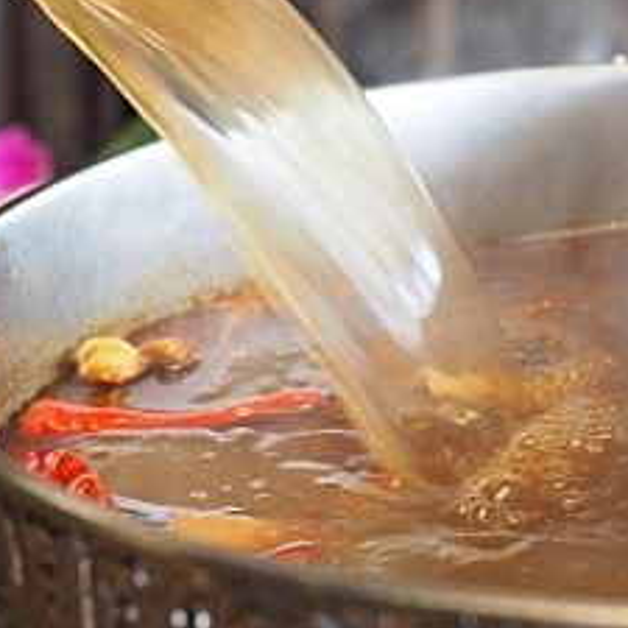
From the viewpoint of this photo, the red chili pepper at pixel (163, 420) is 26.4 inches away.
In this image, the depth of the spot at pixel (65, 266) is roughly 26.1 inches.
The estimated depth of the spot at pixel (576, 509) from the camera is 24.4 inches.
The picture puts the spot at pixel (115, 48) at a depth of 25.1 inches.
